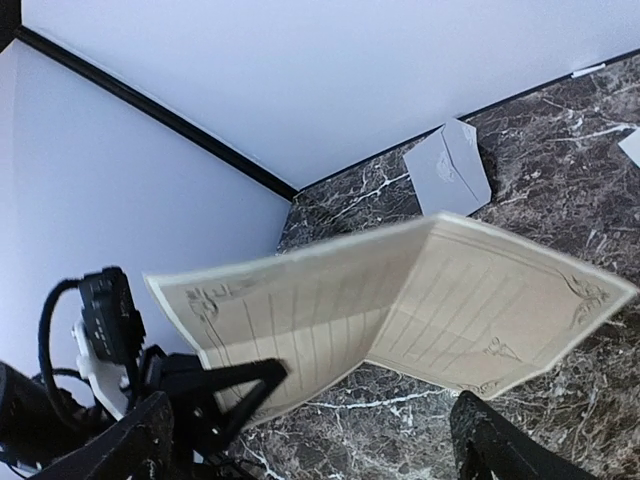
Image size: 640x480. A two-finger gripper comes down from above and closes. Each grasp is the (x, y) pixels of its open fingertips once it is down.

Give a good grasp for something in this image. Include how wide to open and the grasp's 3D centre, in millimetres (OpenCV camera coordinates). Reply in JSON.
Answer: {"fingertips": [[460, 155], [487, 136]], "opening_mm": 58, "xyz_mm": [267, -156, 504]}

